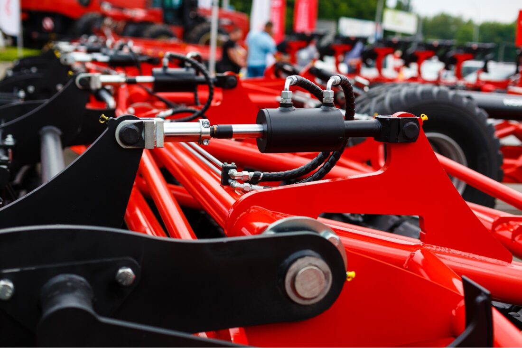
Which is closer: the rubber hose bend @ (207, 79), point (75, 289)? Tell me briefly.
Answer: Point (75, 289), I think.
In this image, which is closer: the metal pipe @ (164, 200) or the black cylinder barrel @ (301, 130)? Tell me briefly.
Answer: the black cylinder barrel
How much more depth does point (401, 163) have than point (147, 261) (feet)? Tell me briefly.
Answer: By about 1.2 ft.
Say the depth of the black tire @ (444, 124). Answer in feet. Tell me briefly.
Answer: Roughly 12.1 ft.
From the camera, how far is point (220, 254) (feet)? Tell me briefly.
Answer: Around 5.8 ft.
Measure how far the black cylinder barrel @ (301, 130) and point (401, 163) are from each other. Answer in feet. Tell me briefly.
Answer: About 0.9 ft, straight-line.
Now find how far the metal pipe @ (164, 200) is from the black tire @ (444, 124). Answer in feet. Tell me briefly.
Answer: Just about 5.2 ft.
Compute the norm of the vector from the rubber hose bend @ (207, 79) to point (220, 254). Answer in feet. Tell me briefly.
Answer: About 5.6 ft.
